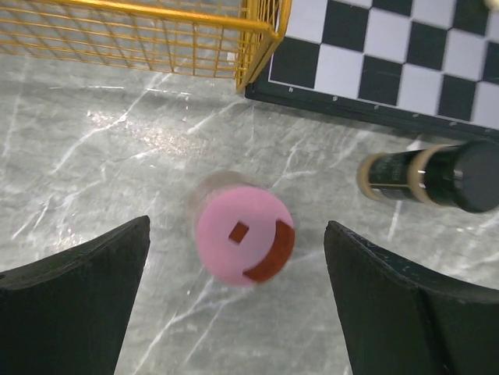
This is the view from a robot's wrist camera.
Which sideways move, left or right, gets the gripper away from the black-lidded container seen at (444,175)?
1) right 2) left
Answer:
2)
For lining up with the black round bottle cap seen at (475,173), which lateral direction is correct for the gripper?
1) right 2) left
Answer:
1)
